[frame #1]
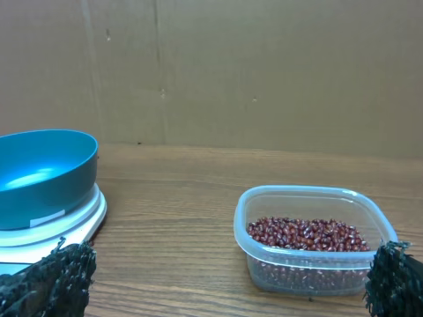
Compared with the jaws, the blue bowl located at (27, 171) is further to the left in the image.
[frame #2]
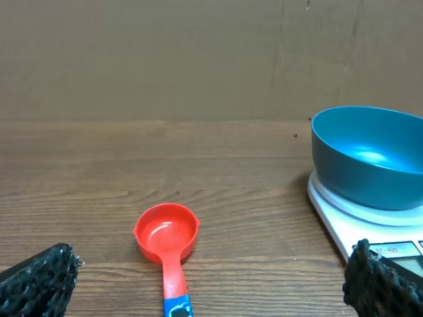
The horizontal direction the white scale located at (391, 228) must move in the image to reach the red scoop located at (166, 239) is left.
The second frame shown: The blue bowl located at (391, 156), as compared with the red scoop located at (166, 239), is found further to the right in the image.
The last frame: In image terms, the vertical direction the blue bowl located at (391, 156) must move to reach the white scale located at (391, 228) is down.
